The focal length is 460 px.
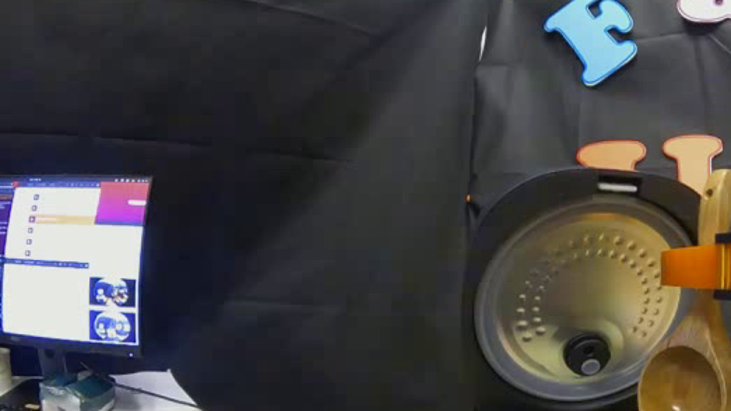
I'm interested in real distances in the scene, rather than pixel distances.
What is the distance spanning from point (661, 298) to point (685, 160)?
22.53 inches

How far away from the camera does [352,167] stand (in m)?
0.980

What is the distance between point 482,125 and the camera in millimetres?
1059

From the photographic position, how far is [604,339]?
0.993 feet

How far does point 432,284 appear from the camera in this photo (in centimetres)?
99.1

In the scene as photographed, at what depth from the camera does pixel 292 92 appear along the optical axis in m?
0.923

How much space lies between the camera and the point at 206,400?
0.849 meters

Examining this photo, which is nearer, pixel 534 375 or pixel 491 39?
pixel 534 375

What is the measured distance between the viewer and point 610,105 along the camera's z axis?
2.752 feet

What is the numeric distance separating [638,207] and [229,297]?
32.02 inches

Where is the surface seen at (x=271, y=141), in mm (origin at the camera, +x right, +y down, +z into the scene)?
(-200, -151, 909)

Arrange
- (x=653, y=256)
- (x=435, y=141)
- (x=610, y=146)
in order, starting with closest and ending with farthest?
1. (x=653, y=256)
2. (x=610, y=146)
3. (x=435, y=141)

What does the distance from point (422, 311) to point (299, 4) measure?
0.842 metres

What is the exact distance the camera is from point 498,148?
3.302 feet

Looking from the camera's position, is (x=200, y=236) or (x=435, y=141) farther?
(x=435, y=141)

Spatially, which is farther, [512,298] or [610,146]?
[610,146]

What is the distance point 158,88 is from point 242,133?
0.212m

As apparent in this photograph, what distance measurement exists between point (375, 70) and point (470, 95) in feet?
0.907

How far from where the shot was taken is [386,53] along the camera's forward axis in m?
1.023

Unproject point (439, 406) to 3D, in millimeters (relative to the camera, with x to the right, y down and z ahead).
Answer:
(154, 537, 940)

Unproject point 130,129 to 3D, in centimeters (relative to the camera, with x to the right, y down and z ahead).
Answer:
(-46.3, -17.5, 76.3)

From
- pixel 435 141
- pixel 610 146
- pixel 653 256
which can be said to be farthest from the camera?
pixel 435 141

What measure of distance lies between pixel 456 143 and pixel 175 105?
66.4 cm
